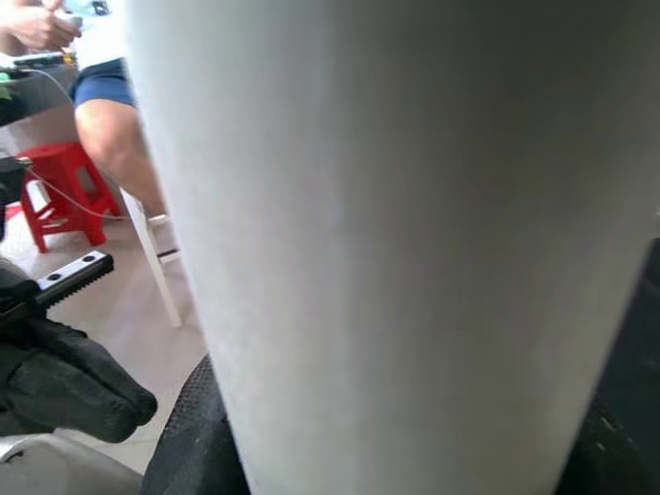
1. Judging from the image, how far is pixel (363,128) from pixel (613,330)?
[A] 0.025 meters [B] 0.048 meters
[B]
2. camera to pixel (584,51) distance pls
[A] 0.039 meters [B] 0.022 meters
[A]
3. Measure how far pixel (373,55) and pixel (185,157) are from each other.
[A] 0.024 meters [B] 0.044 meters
[A]
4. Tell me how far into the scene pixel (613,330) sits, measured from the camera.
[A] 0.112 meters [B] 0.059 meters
[B]
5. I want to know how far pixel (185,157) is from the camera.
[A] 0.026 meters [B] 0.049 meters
[B]
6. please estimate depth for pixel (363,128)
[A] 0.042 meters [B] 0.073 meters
[A]
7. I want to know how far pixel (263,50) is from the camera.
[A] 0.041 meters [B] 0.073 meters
[A]
